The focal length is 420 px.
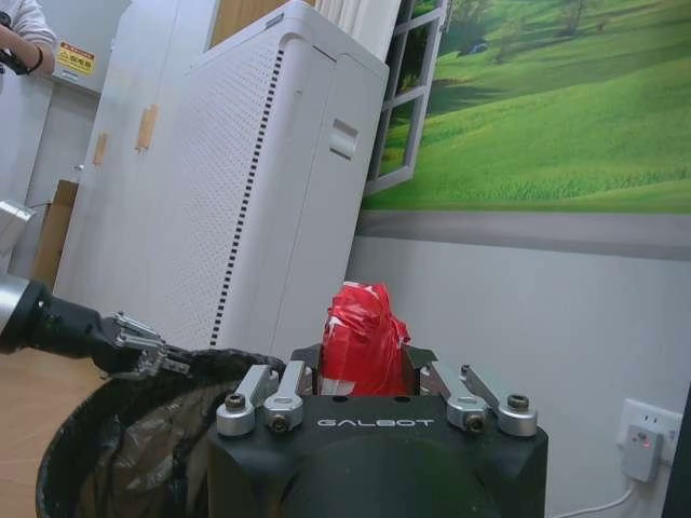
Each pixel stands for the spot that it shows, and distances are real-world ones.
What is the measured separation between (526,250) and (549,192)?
0.442ft

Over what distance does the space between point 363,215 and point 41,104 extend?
2501mm

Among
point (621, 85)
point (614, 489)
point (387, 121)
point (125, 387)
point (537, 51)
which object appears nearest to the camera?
point (125, 387)

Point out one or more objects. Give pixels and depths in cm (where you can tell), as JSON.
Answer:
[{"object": "bin", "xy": [120, 433], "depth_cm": 39.8}, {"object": "wrapper", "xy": [366, 336]}]

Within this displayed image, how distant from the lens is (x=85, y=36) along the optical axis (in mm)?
2703

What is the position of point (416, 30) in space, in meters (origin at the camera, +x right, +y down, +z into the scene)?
(0.242, -0.727, 1.309)

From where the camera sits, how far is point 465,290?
1020 millimetres

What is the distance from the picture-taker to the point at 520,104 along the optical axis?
3.270ft

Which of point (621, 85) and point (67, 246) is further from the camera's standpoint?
point (67, 246)

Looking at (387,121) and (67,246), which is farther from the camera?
(67,246)

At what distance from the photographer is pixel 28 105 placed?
2.598 metres

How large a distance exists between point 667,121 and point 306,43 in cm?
69.8

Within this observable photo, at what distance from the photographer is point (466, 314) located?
100.7cm

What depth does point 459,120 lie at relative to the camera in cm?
112.2

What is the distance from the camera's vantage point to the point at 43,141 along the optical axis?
8.747 feet

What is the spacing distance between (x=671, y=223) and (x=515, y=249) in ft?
0.938

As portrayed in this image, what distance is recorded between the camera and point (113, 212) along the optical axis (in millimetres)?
1679

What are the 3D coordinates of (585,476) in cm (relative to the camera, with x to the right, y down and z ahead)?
(45.4, 39.5, 76.3)
